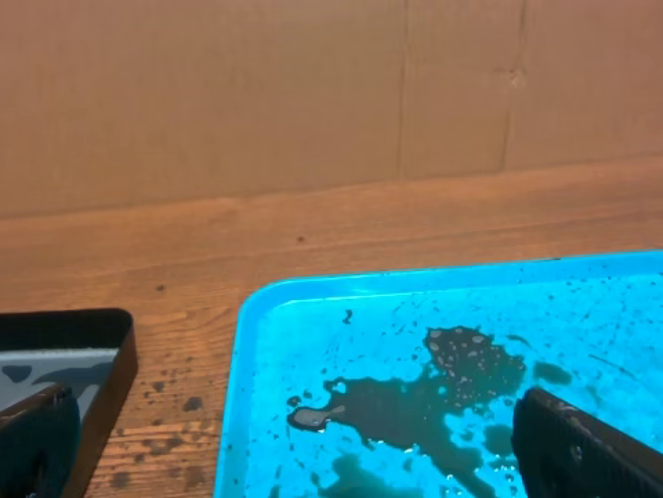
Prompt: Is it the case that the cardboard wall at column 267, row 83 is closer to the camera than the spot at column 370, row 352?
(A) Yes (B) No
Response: (B) No

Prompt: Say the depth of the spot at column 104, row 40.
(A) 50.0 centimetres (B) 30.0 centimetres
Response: (A) 50.0 centimetres

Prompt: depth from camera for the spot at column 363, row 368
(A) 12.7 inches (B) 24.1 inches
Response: (A) 12.7 inches

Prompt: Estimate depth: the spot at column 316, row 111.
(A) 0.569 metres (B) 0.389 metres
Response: (A) 0.569 metres

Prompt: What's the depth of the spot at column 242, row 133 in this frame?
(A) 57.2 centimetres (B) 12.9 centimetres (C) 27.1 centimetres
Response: (A) 57.2 centimetres

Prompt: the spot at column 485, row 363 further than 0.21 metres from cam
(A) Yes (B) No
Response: (A) Yes

